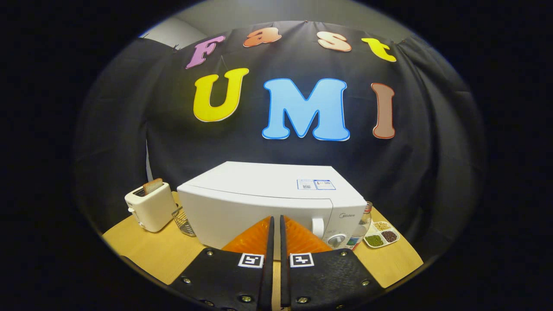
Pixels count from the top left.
Of the spot at pixel column 290, row 258 and the round dial located at column 336, row 240, the camera is farther from the round dial located at column 336, row 240.
Of the vertical handle located at column 317, row 227 and the spot at pixel column 377, row 106, the camera is farther from the spot at pixel column 377, row 106.
Of the spot at pixel column 341, row 228 and the spot at pixel column 193, row 118, the camera is farther from the spot at pixel column 193, row 118.
Measured point to point, the vertical handle located at column 317, row 227 and the round dial located at column 336, row 240 are 8 centimetres apart.
The depth of the spot at pixel column 232, row 159 is 60 centimetres.
